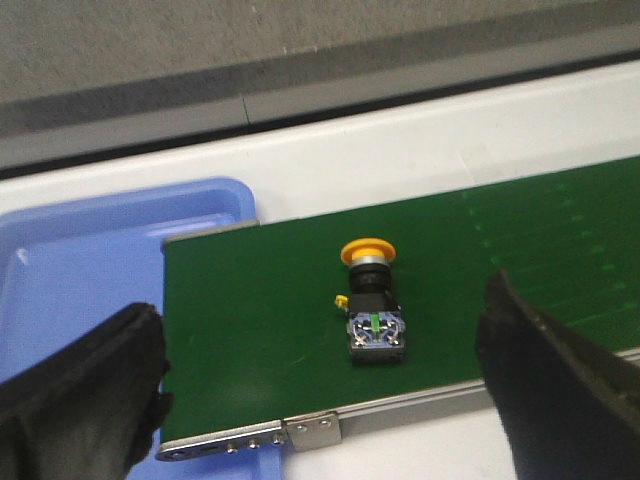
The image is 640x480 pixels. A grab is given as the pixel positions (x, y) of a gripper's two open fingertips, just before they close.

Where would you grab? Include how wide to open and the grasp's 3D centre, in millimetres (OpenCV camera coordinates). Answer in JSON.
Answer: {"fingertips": [[332, 305], [412, 301]], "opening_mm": 55, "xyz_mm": [36, 59, 339]}

